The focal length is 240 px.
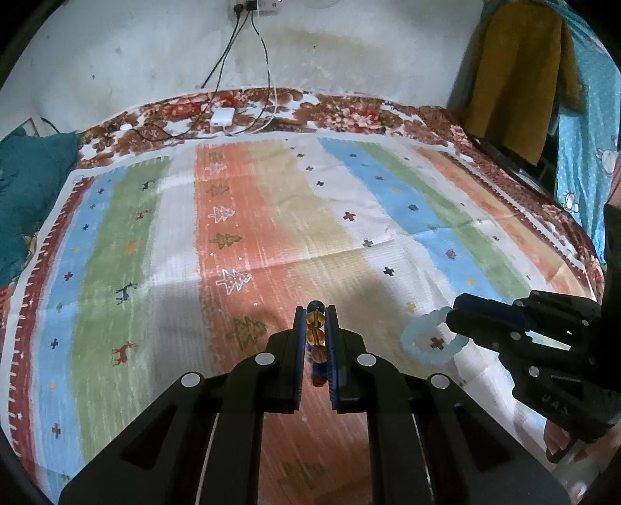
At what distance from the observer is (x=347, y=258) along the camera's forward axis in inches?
12.39

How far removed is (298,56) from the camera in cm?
67.5

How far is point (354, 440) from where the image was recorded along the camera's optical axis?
0.164 m

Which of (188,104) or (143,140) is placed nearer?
(143,140)

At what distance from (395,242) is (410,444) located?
0.332 metres

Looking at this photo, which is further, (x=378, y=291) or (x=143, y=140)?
(x=143, y=140)

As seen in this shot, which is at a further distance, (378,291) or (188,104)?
(188,104)

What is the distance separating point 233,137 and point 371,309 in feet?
1.794

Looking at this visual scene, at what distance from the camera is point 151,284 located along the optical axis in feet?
0.784

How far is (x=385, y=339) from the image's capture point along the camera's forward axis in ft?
0.793

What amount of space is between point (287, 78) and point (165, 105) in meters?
0.474

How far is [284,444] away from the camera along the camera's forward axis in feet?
0.506

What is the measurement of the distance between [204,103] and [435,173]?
80.4 cm

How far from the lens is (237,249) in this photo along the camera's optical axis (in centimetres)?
30.0

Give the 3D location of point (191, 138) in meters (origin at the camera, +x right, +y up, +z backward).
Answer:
(-0.338, 0.325, -0.535)

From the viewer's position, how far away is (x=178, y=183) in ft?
1.262

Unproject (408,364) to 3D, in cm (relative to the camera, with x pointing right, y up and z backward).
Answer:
(10.0, -11.4, -22.2)
